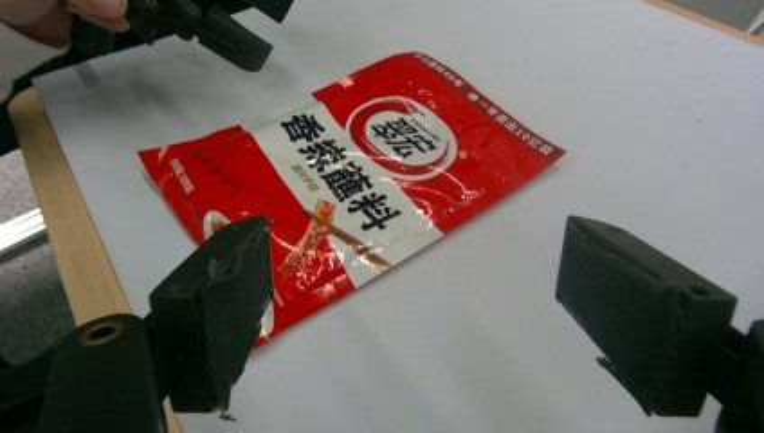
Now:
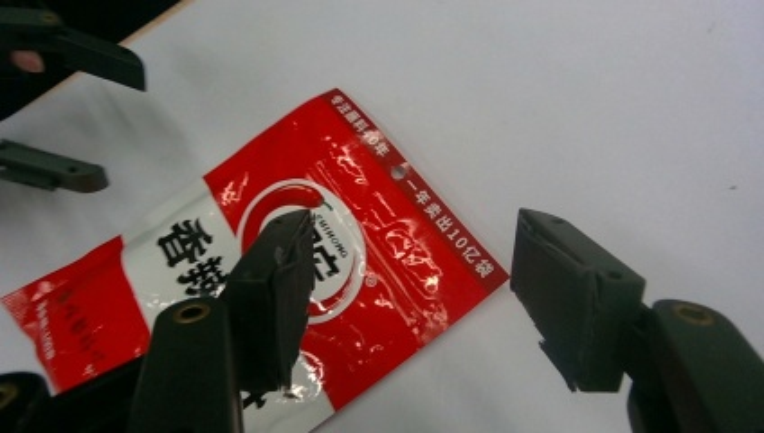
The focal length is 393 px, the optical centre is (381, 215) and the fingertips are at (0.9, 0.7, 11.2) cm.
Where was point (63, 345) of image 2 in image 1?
[203, 181]
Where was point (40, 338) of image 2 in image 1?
[177, 179]
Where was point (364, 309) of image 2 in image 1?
[459, 170]
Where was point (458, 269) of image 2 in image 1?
[526, 151]
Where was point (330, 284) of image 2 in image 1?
[431, 155]
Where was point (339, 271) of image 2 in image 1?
[436, 148]
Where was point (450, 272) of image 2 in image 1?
[520, 152]
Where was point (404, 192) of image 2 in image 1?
[478, 108]
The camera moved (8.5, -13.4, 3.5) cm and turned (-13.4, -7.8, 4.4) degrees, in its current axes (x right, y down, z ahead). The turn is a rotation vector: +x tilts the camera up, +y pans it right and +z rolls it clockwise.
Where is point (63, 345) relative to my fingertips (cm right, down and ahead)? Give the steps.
Same point in image 1: (203, 181)
Lens distortion: small
With the camera's turn undone = (203, 181) rotated by (13.4, 7.8, -4.4) degrees = (252, 101)
Shift in y = 101 - 345 = -244 px
Pixels from centre = 101 - 215 = -114 px
Depth = (focal length * move down - pixels from centre * move ahead) / shift = (393 * (-13.4) - (-114) * 3.5) / (-244) = (-5266.2 - (-399)) / (-244) = -4867.2 / (-244) = 19.9 cm
Right of the camera = (x - centre x) * depth / focal length = (63 - 381) * 19.9 / 393 = -16.1 cm
Down from the camera = (y - centre y) * depth / focal length = (345 - 215) * 19.9 / 393 = 6.6 cm
From the fingertips = (right, down, depth) - fingertips = (-16.1, 6.6, 19.9) - (0.9, 0.7, 11.2) = (-17.0, 5.9, 8.7) cm
Between the fingers? no
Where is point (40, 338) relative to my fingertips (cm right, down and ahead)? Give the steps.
Same point in image 1: (177, 179)
Lens distortion: small
With the camera's turn undone = (177, 179) rotated by (13.4, 7.8, -4.4) degrees = (228, 102)
Shift in y = 102 - 338 = -236 px
Pixels from centre = 102 - 215 = -113 px
Depth = (focal length * move down - pixels from centre * move ahead) / shift = (393 * (-13.4) - (-113) * 3.5) / (-236) = (-5266.2 - (-395.5)) / (-236) = -4870.7 / (-236) = 20.6 cm
Right of the camera = (x - centre x) * depth / focal length = (40 - 381) * 20.6 / 393 = -17.9 cm
Down from the camera = (y - centre y) * depth / focal length = (338 - 215) * 20.6 / 393 = 6.4 cm
From the fingertips = (right, down, depth) - fingertips = (-17.9, 6.4, 20.6) - (0.9, 0.7, 11.2) = (-18.8, 5.7, 9.4) cm
Between the fingers? no
